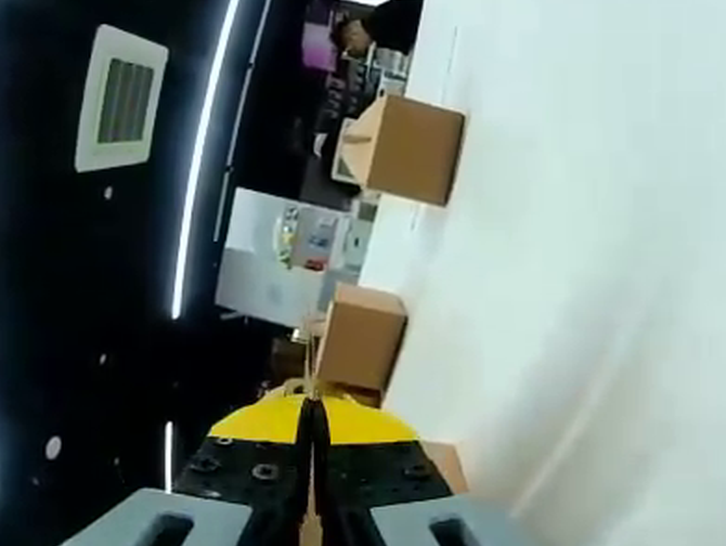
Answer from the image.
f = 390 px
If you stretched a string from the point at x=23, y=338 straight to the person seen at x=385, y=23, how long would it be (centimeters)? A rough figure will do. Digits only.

304

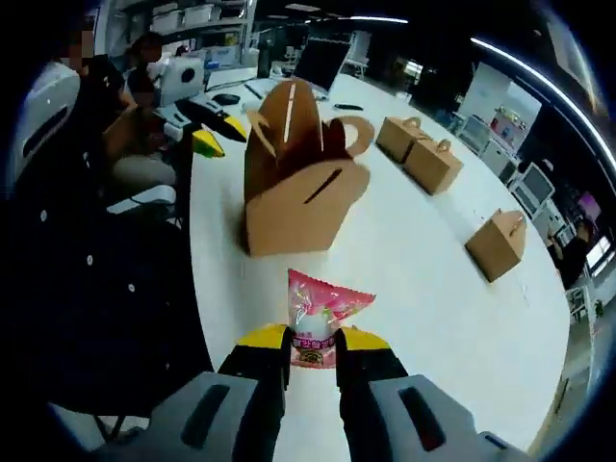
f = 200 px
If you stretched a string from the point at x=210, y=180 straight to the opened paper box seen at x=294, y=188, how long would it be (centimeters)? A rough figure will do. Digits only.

21

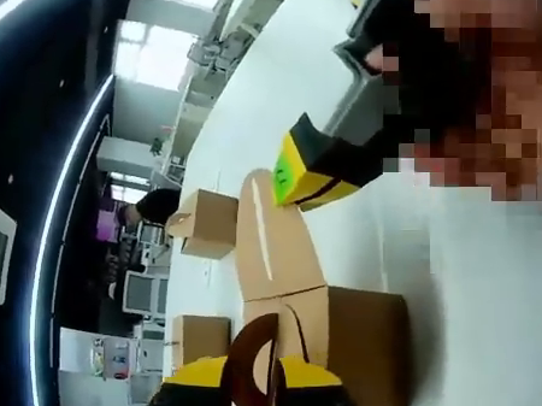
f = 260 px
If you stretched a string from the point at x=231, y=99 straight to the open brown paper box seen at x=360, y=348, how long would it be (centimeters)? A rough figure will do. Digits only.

79

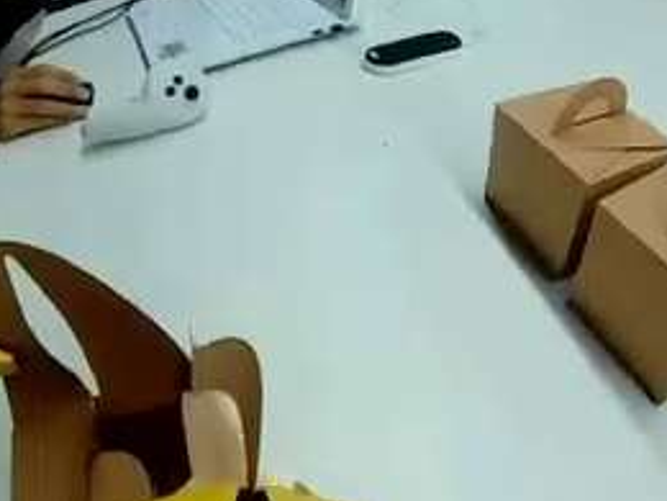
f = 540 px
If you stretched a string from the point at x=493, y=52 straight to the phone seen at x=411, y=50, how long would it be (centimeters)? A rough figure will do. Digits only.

10

